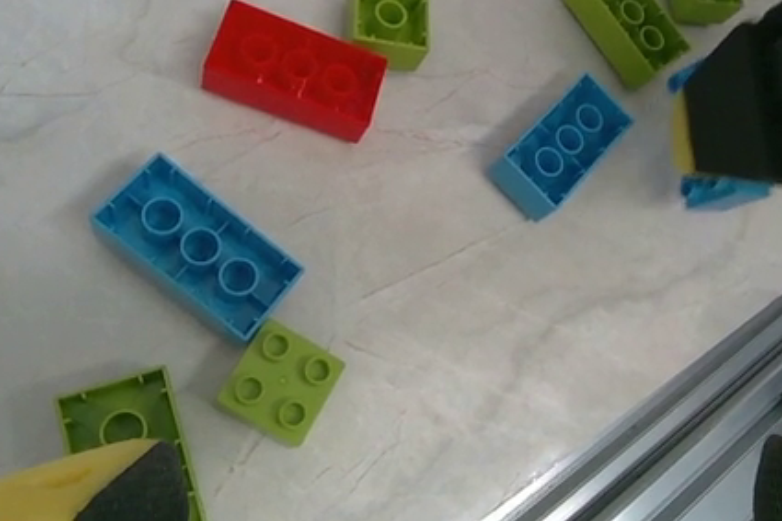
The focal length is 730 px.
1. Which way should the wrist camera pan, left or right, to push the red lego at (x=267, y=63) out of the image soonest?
right
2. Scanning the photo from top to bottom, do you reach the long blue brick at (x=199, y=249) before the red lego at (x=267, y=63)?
no
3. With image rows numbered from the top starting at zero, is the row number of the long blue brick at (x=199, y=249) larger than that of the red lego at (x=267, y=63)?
yes
